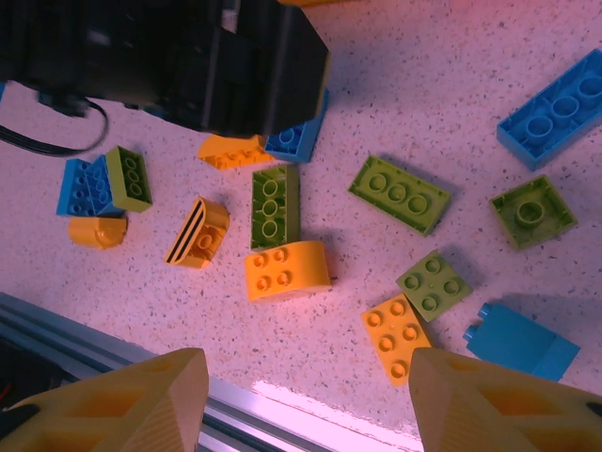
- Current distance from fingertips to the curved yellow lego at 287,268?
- 6.0 in
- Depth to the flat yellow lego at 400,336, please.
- 8.8 in
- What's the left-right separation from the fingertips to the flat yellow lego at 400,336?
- Right: 2.3 in
